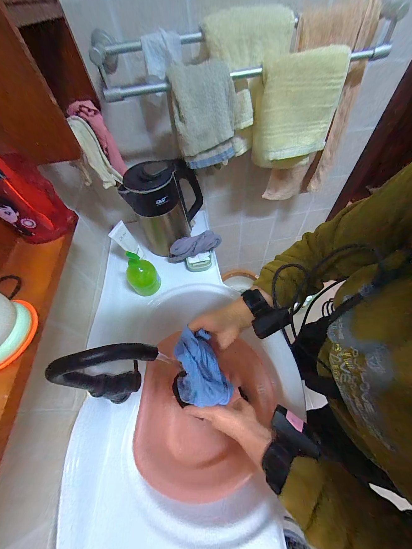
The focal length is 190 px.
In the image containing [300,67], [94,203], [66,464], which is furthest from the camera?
[94,203]

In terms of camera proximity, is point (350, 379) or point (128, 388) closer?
point (350, 379)

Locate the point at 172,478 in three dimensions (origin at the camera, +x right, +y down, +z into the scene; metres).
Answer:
(-0.063, 0.386, 0.353)

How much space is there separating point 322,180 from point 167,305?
2.048 ft

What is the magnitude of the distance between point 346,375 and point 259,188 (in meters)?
0.64

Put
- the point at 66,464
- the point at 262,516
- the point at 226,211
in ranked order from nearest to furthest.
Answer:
the point at 262,516
the point at 66,464
the point at 226,211

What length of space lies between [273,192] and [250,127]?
24.2 cm

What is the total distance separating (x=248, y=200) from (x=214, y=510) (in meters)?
0.84

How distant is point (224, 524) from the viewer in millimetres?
327

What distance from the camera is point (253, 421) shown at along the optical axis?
1.073ft

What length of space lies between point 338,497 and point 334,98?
711 millimetres

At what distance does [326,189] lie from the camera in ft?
2.58

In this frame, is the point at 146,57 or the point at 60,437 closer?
the point at 60,437

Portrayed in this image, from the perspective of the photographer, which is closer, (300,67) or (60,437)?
(60,437)

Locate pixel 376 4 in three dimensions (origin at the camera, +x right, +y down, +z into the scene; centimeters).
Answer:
(32.4, -51.1, 38.6)

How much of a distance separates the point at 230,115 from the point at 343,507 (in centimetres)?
67.5

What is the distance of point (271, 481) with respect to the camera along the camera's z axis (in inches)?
10.47

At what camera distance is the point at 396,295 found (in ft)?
0.74

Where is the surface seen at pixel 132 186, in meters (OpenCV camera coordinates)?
(-0.180, -0.216, 0.490)

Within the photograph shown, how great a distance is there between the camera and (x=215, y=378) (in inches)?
13.19

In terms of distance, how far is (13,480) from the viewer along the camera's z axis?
0.27 metres

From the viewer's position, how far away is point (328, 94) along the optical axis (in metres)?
0.44

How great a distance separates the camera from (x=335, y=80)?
42.6cm
